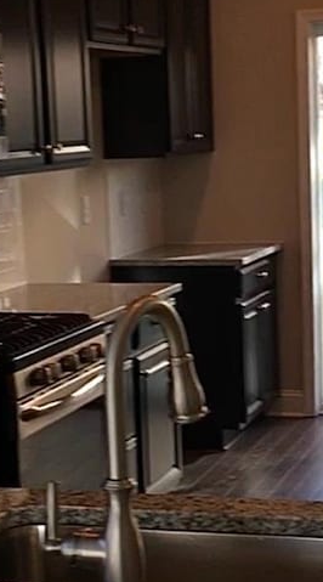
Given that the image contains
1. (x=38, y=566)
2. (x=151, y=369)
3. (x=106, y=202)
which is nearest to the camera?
(x=38, y=566)

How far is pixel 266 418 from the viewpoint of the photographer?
6765 mm

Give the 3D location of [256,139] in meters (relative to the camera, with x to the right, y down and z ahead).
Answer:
(0.48, -0.76, 6.77)

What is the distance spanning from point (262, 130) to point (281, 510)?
5.06 m

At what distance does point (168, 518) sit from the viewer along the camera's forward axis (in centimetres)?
184

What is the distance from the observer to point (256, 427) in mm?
6568

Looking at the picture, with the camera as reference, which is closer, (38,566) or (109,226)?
(38,566)

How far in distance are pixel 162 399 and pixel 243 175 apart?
206cm

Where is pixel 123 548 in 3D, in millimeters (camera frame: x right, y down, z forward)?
(-43, 288, 1471)

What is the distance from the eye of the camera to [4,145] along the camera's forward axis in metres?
4.28

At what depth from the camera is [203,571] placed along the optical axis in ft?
5.94

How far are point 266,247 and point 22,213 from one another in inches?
66.1

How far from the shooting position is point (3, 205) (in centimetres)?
513

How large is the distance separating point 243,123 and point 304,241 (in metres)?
0.67

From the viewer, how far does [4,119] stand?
429 cm

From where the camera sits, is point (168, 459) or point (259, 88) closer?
point (168, 459)

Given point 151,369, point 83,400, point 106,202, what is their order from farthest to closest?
point 106,202 → point 151,369 → point 83,400

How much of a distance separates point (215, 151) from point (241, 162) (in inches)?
5.7

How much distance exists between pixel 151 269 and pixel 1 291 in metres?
1.20

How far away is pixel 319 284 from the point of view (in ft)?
22.2

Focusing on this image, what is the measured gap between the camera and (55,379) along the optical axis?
3880mm

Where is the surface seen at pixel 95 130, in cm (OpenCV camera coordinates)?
(-30, -73, 618)
